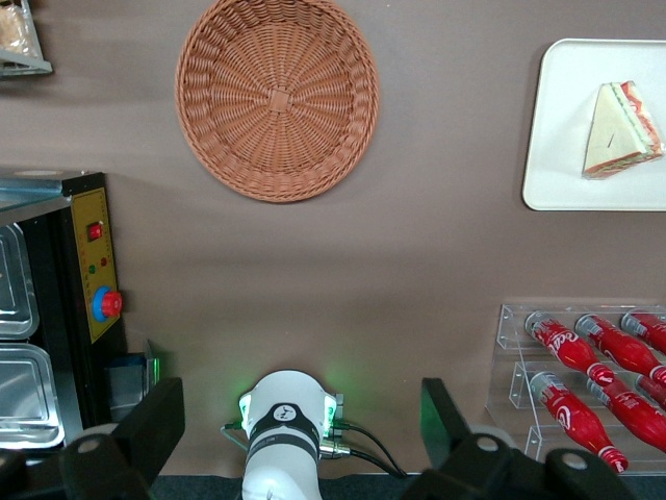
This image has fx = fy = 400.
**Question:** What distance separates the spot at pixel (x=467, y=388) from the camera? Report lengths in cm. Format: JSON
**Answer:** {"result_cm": 80.2}

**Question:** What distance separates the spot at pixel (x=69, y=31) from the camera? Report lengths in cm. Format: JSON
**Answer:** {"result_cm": 59.0}

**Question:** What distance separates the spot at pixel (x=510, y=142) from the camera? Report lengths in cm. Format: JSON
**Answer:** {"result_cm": 66.2}

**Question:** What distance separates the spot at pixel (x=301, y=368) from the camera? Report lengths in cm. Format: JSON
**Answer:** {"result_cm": 77.4}

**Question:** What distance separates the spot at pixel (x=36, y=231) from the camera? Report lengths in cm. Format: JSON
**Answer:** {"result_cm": 54.5}

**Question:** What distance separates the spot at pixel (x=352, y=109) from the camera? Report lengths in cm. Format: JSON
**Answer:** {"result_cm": 61.8}

